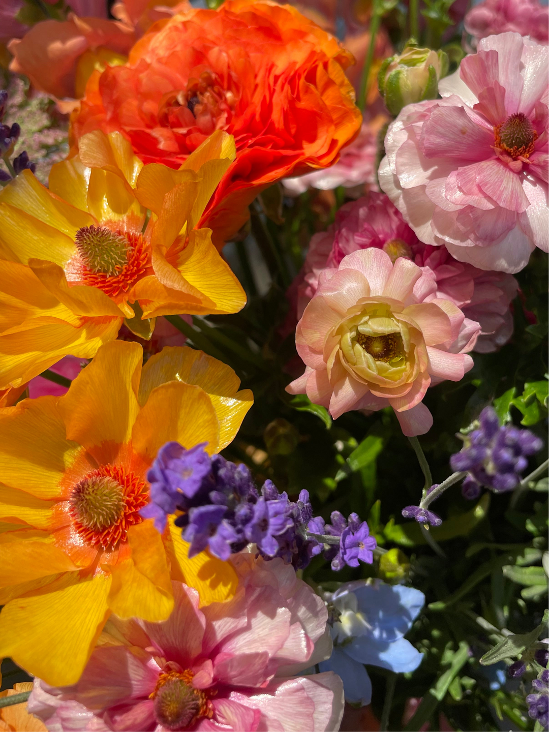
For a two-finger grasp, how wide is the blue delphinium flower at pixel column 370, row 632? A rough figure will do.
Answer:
~3 cm
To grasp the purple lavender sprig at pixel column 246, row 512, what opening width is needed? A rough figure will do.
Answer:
~2 cm
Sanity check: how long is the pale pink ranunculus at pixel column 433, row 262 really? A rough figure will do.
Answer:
~6 cm
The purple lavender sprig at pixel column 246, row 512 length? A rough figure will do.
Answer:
~5 cm
